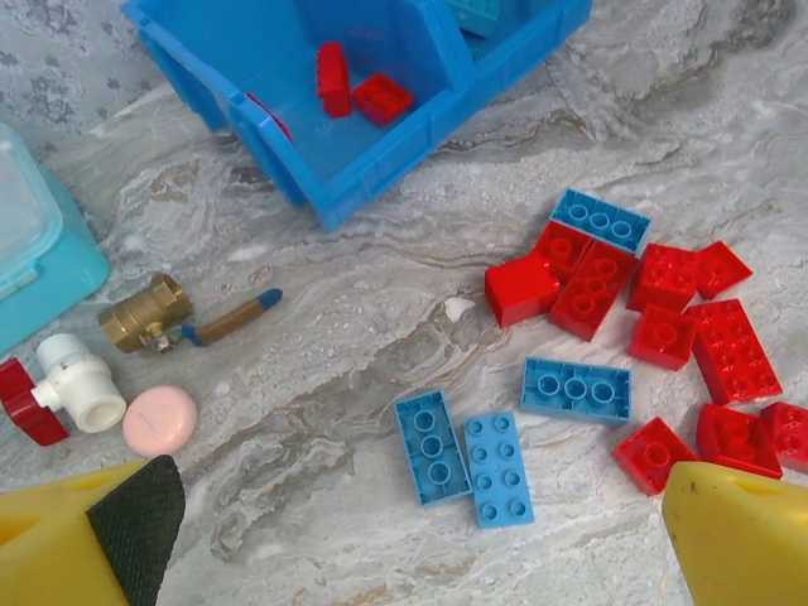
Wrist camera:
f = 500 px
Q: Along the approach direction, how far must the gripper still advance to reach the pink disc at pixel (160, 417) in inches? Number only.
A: 7.7
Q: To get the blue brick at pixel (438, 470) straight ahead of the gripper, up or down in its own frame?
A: down
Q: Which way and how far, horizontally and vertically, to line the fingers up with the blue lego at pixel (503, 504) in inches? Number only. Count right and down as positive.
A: [2.0, 6.0]
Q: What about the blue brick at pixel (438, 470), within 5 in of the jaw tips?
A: No.
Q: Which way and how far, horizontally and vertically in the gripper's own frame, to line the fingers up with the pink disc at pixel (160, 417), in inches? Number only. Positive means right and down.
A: [-6.8, 5.5]
